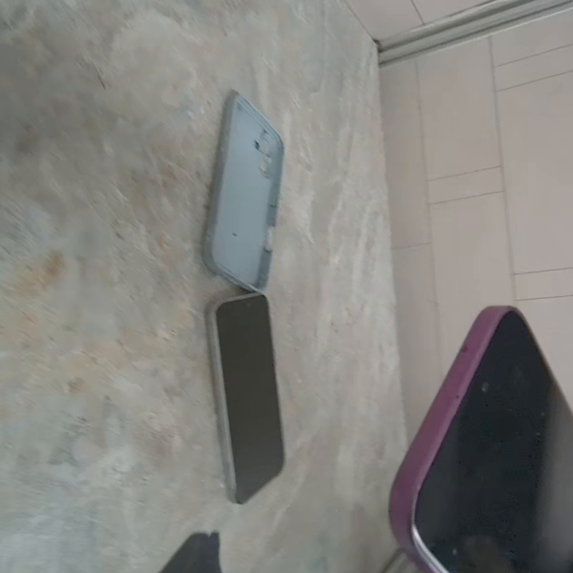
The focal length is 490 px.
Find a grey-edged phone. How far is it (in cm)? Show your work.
Pixel: (249, 396)
Endpoints: (236, 297), (256, 493)
Size in pixels = √((256 - 236)² + (493 - 297)²) = 197 px
Actual size ≈ 14.5 cm
Depth = focal length × actual size / size in pixels = 490 × 14.5 / 197 = 36.1 cm
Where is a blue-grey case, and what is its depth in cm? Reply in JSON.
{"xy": [245, 192], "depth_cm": 40.7}
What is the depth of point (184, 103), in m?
0.349
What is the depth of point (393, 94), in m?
0.847
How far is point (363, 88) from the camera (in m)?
0.676
